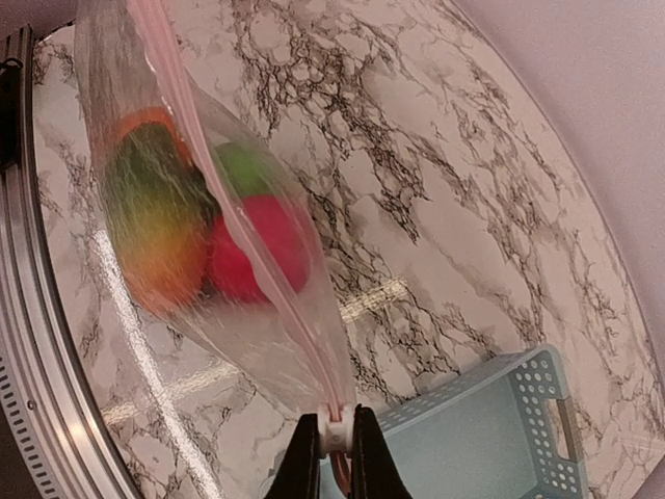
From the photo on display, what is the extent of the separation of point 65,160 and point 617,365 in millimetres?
796

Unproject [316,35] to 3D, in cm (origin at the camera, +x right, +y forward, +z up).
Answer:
(-1.1, 44.5, 29.6)

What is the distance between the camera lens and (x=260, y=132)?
392 millimetres

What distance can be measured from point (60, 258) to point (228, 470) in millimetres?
287

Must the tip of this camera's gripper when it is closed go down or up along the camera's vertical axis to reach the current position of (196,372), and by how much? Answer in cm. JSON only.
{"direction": "down", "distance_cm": 7.0}

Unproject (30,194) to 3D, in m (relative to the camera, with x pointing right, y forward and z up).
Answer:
(-0.360, 0.334, 0.063)

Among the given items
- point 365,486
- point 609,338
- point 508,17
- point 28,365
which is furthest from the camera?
point 508,17

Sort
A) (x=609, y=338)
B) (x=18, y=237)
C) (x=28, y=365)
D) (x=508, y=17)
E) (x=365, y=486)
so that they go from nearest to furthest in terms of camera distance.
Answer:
(x=365, y=486) → (x=28, y=365) → (x=18, y=237) → (x=609, y=338) → (x=508, y=17)

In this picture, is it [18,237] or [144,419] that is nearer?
[144,419]

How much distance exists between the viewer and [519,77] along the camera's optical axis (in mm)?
486

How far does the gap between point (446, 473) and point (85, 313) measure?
420 millimetres

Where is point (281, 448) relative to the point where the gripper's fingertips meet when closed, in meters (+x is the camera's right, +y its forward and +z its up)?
(-0.043, 0.217, -0.144)

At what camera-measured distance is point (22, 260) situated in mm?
314

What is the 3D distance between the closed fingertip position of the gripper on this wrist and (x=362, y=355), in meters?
0.259

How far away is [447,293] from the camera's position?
1.223 feet

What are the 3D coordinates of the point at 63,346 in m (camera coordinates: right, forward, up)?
(-0.276, 0.301, -0.106)

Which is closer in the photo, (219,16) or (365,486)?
(365,486)

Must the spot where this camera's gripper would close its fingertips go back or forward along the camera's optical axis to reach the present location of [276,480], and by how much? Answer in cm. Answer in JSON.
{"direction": "back", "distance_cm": 3.1}

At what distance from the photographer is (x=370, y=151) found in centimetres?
40.5

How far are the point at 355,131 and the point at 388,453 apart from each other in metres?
0.386

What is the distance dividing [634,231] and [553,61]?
29.1 cm

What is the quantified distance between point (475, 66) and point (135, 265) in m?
0.532

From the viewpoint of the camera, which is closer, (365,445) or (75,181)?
(365,445)

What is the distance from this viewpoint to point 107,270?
0.329 metres

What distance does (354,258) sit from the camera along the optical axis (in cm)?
36.9

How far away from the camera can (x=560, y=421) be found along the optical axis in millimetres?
280

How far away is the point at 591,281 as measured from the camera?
0.407m
